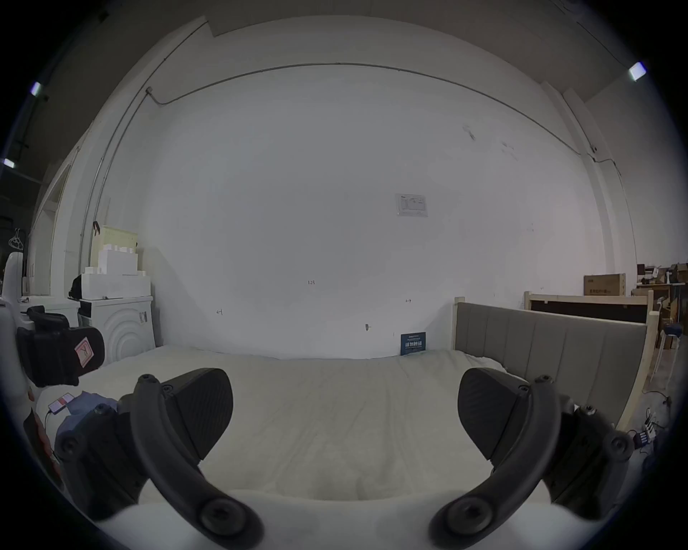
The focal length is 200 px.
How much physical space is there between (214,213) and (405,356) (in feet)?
5.264

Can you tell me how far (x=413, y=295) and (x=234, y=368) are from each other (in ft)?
3.730

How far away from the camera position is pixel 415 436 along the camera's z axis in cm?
43.9

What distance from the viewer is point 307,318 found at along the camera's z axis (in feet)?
4.006

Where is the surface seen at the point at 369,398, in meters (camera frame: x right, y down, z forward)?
(0.097, 0.469, 0.677)

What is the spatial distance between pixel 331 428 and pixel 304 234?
3.473ft

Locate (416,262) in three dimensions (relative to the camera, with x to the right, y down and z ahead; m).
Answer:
(0.470, -0.081, 1.270)

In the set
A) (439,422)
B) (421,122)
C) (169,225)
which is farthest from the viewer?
(421,122)

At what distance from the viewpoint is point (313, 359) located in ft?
3.680

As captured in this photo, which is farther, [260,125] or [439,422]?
[260,125]

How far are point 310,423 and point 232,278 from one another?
1.035 m

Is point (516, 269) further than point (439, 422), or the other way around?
point (516, 269)

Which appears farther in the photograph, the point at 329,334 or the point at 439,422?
the point at 329,334

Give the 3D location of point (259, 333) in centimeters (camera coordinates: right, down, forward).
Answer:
(-53.8, 37.6, 119.9)

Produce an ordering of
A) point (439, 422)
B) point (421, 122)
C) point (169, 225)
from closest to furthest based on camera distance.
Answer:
point (439, 422)
point (169, 225)
point (421, 122)

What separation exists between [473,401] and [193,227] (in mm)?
1690

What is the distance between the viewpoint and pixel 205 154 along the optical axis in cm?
123.9

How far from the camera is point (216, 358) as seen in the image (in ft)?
3.205

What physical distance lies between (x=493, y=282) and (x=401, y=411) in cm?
126.7

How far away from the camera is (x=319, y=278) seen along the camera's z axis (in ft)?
4.063

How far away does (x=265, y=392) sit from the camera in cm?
69.5

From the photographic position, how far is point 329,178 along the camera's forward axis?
4.164 ft

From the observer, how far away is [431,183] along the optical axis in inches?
51.16
